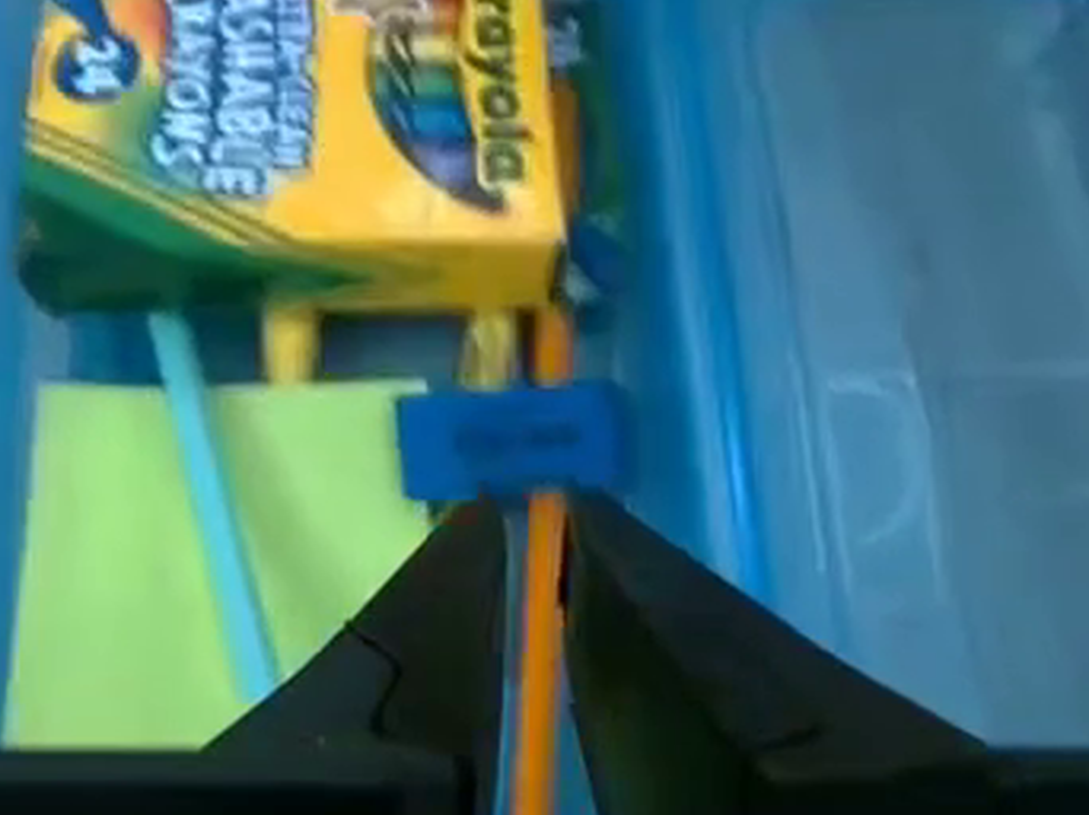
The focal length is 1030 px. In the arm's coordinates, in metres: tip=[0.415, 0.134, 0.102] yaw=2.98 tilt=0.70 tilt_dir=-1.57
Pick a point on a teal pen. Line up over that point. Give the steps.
Teal pen: pixel (208, 536)
Spot straight below the gripper: (557, 620)
Gap right in the image: about -0.063 m
Gap up in the image: about 0.012 m
Image right, in the arm's axes = (cos(yaw), sin(yaw)) = (cos(2.98), sin(2.98)) = (-0.987, 0.161)
Image up, in the arm's axes = (-sin(yaw), cos(yaw)) = (-0.161, -0.987)
Move = gap right * image right + gap up * image up = -0.063 * (-0.987, 0.161) + 0.012 * (-0.161, -0.987) = (0.060, -0.022) m
New position = tip + move = (0.415, 0.134) + (0.060, -0.022) = (0.475, 0.112) m
Length of the move = sqrt(0.060^2 + (-0.022)^2) = 0.064 m
Lined up before moving (within 0.02 m)? 0.064 >= 0.02, so no
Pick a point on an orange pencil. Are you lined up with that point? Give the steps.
Orange pencil: pixel (530, 746)
Spot straight below the gripper: (557, 620)
Gap right in the image: about -0.006 m
Gap up in the image: about -0.024 m
Image right, in the arm's axes = (cos(yaw), sin(yaw)) = (cos(2.98), sin(2.98)) = (-0.987, 0.161)
Image up, in the arm's axes = (-sin(yaw), cos(yaw)) = (-0.161, -0.987)
Move = gap right * image right + gap up * image up = -0.006 * (-0.987, 0.161) + (-0.024) * (-0.161, -0.987) = (0.010, 0.023) m
New position = tip + move = (0.415, 0.134) + (0.010, 0.023) = (0.425, 0.157) m
Length of the move = sqrt(0.010^2 + 0.023^2) = 0.025 m
Lined up (within 0.02 m)? 0.025 >= 0.02, so no
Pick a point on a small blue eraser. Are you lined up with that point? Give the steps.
Small blue eraser: pixel (514, 437)
Spot straight below the gripper: (557, 620)
Gap right in the image: about -0.007 m
Gap up in the image: about 0.031 m
Image right, in the arm's axes = (cos(yaw), sin(yaw)) = (cos(2.98), sin(2.98)) = (-0.987, 0.161)
Image up, in the arm's axes = (-sin(yaw), cos(yaw)) = (-0.161, -0.987)
Move = gap right * image right + gap up * image up = -0.007 * (-0.987, 0.161) + 0.031 * (-0.161, -0.987) = (0.002, -0.032) m
New position = tip + move = (0.415, 0.134) + (0.002, -0.032) = (0.417, 0.102) m
Length of the move = sqrt(0.002^2 + (-0.032)^2) = 0.032 m
Lined up (within 0.02 m)? 0.032 >= 0.02, so no
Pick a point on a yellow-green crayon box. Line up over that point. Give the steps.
Yellow-green crayon box: pixel (284, 106)
Spot straight below the gripper: (557, 620)
Gap right in the image: about -0.045 m
Gap up in the image: about 0.084 m
Image right, in the arm's axes = (cos(yaw), sin(yaw)) = (cos(2.98), sin(2.98)) = (-0.987, 0.161)
Image up, in the arm's axes = (-sin(yaw), cos(yaw)) = (-0.161, -0.987)
Move = gap right * image right + gap up * image up = -0.045 * (-0.987, 0.161) + 0.084 * (-0.161, -0.987) = (0.031, -0.090) m
New position = tip + move = (0.415, 0.134) + (0.031, -0.090) = (0.446, 0.044) m
Length of the move = sqrt(0.031^2 + (-0.090)^2) = 0.095 m
Lined up before moving (within 0.02 m)? 0.095 >= 0.02, so no
